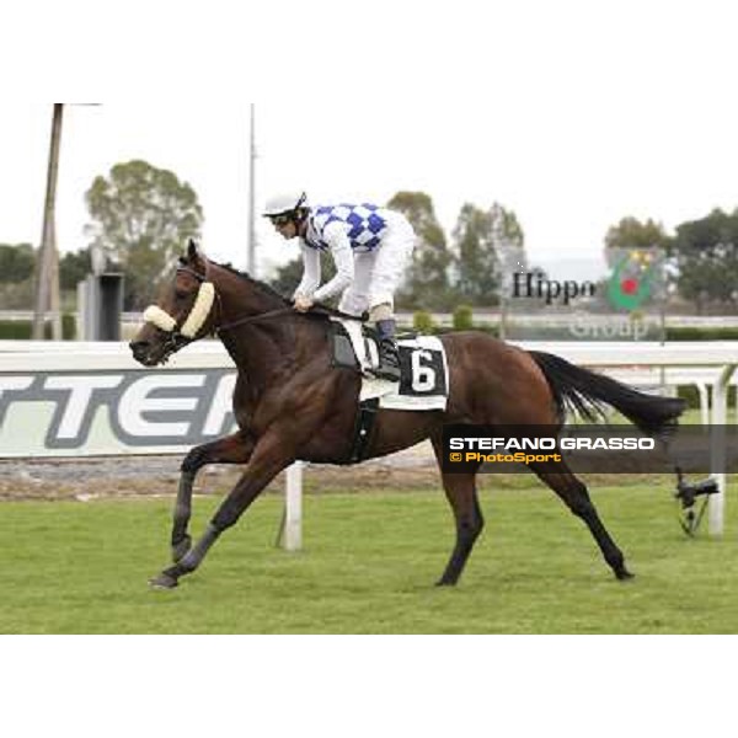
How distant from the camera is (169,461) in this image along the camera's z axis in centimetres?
1136

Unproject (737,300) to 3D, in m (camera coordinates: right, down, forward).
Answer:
(14.44, -2.68, 63.75)

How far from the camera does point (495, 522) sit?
33.2 feet

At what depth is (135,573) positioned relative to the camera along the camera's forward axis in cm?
794

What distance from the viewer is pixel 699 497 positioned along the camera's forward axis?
10.5 m

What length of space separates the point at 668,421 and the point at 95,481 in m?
4.36

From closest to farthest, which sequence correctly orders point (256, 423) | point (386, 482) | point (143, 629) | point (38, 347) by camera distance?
point (143, 629) → point (256, 423) → point (386, 482) → point (38, 347)

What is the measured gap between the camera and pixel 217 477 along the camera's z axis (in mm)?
11594

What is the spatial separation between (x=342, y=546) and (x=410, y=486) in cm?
296

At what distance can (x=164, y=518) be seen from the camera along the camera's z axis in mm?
10234

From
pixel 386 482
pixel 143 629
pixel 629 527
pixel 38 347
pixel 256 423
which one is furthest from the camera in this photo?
pixel 38 347

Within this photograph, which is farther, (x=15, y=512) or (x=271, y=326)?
(x=15, y=512)

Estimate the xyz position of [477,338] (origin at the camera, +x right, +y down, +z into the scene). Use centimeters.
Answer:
(53, -15, 799)

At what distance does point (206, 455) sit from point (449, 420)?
119cm

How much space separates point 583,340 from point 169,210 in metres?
32.4

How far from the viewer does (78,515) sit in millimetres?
10242

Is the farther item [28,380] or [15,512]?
[15,512]

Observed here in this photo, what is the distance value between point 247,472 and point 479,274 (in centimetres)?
5405

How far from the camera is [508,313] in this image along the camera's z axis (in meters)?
32.9

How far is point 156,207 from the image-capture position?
61188 millimetres

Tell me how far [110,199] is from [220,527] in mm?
54989

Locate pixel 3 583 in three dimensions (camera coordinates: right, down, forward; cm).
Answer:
(-171, 100, 760)
